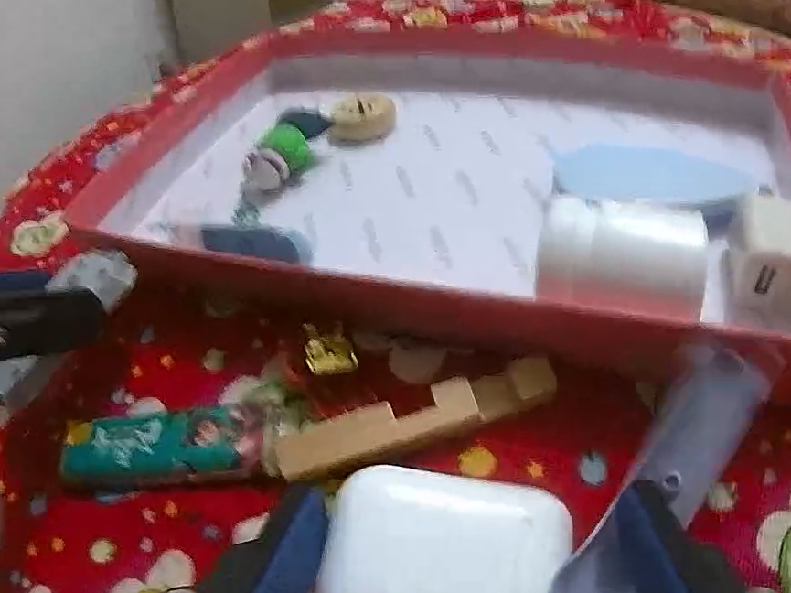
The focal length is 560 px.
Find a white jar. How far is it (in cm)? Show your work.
Location: (635, 257)
Opposite edges: (538, 245), (707, 267)
Size in the image = sqrt((707 - 538)^2 + (267 - 245)^2) = 170 px
Real size: about 4.3 cm
Distance from the camera = focal length * real size / size in the image = 560 * 4.3 / 170 = 14.2 cm
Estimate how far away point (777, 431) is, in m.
0.143
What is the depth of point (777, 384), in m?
0.137
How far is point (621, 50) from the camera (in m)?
0.237
